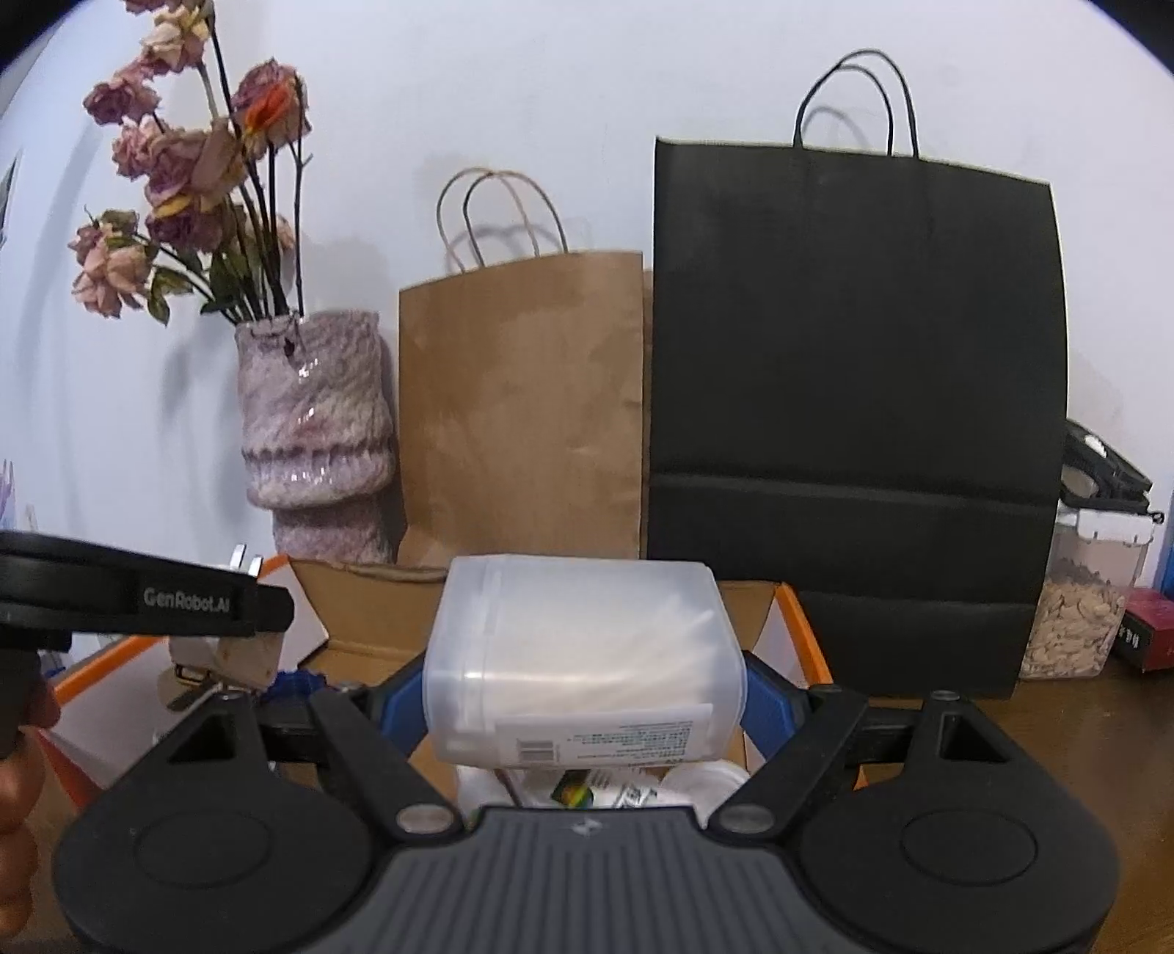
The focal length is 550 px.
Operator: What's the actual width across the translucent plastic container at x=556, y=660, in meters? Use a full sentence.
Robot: To grasp the translucent plastic container at x=556, y=660, the gripper must open about 0.074 meters.
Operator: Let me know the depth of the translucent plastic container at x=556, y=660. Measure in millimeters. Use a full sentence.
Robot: The translucent plastic container at x=556, y=660 sits 120 millimeters from the camera.
